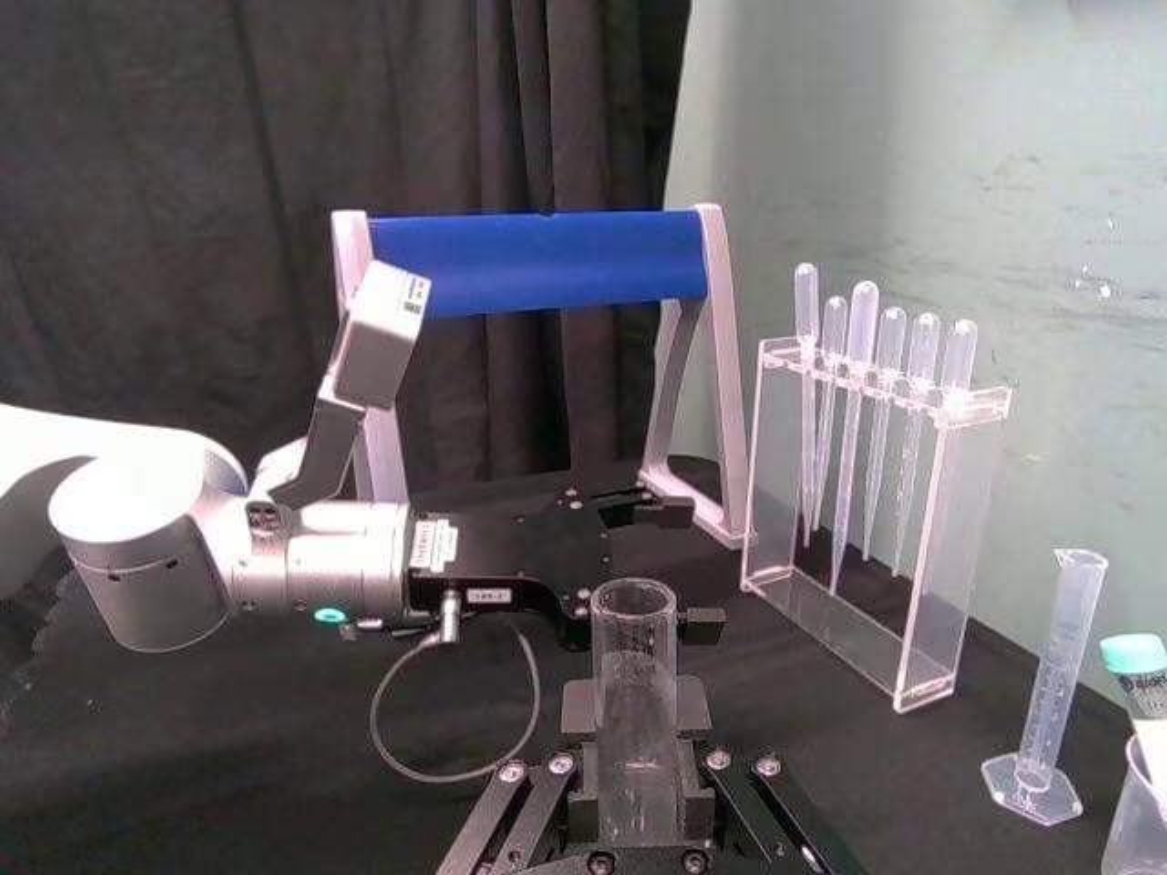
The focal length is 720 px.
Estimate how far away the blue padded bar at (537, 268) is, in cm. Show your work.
Actual size: about 6.9 cm
Endpoints: (536, 213), (539, 308)
Size in pixels = sqrt((539 - 536)^2 + (308 - 213)^2) = 95 px
Depth = focal length * actual size / size in pixels = 720 * 6.9 / 95 = 52.3 cm
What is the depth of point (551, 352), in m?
1.059
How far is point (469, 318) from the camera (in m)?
1.057
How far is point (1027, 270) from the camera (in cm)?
73.0
